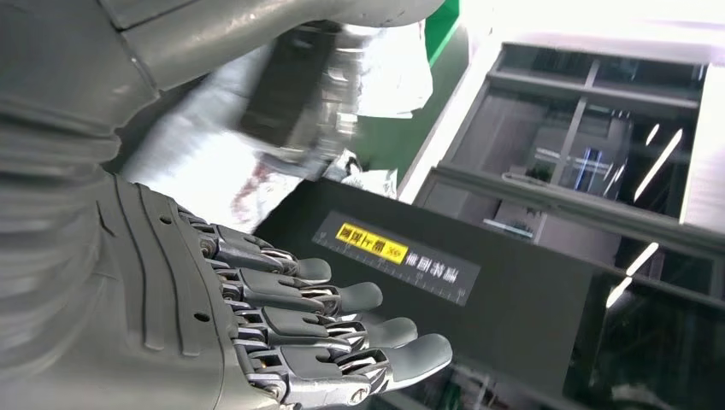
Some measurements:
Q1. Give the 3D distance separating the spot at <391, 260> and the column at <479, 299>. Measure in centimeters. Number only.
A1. 11.2

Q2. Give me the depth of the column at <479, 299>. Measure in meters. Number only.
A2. 0.408

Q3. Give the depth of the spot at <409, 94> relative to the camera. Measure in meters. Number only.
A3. 0.577

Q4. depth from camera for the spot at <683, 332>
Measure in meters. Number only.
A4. 0.345

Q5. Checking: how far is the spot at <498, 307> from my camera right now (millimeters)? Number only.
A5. 398

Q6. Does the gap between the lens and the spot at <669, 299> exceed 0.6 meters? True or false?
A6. false

